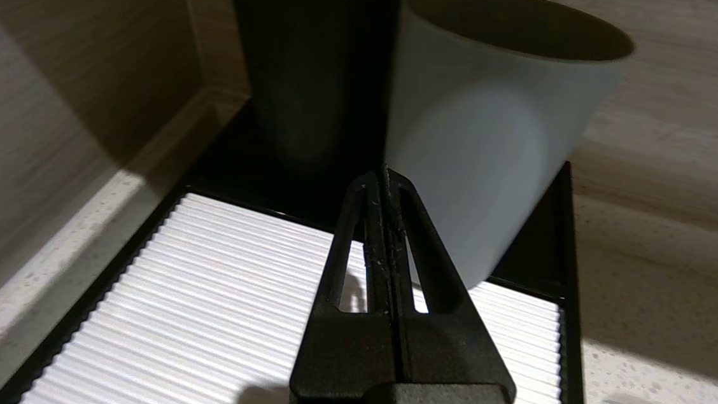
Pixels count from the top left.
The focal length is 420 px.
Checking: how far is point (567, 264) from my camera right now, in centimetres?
20.7cm or so.
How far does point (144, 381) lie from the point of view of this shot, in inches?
It's about 6.1in away.
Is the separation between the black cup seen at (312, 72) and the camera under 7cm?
No.
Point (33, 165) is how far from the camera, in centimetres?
About 19.7cm from the camera.
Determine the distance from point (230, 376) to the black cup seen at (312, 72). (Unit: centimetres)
Straight line: 12.5cm.
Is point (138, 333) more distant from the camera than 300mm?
No.
